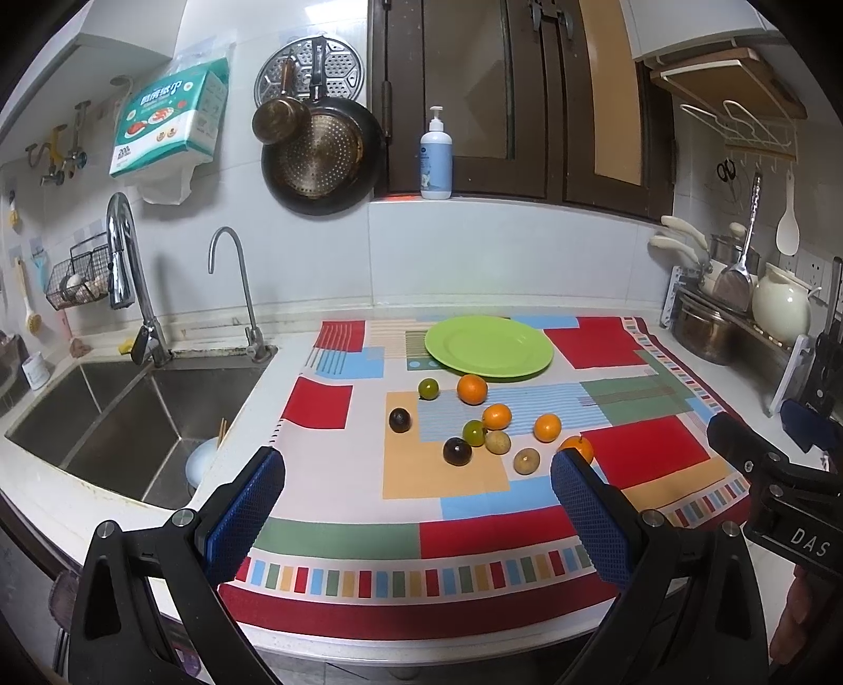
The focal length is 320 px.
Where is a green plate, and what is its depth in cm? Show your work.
Pixel: (484, 345)
Endpoints: (426, 333), (552, 359)
Span in pixels = sqrt((552 - 426)**2 + (359 - 333)**2) = 129 px
Actual span ~ 21.6 cm
Depth = focal length * actual span / span in pixels = 320 * 21.6 / 129 = 53.6 cm
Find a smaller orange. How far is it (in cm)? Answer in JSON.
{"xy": [496, 417], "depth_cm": 36.0}
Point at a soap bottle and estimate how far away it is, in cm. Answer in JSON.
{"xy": [437, 146], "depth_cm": 48.5}
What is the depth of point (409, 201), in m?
0.54
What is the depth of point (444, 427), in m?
0.38
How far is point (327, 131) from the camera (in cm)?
42.0
